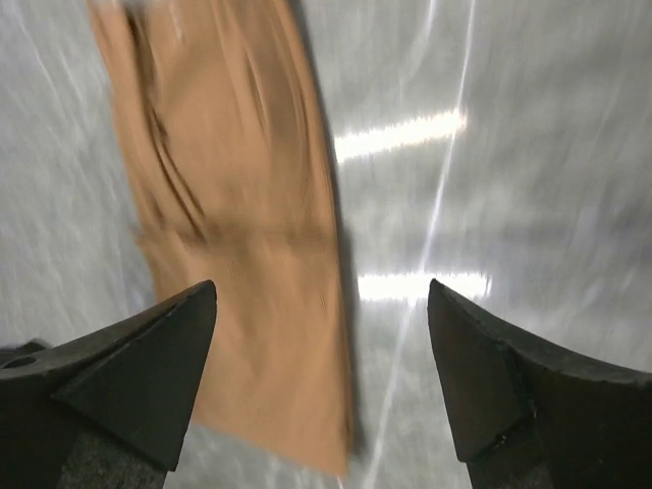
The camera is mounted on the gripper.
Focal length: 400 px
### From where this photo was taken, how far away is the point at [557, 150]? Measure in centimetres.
~18.2 cm

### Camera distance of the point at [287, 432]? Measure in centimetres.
~30.4 cm

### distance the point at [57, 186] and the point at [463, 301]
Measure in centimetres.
~44.3 cm

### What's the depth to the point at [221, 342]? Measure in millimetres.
~312 mm

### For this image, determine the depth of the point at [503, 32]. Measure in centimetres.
~18.2 cm

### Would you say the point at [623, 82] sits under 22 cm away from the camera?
yes

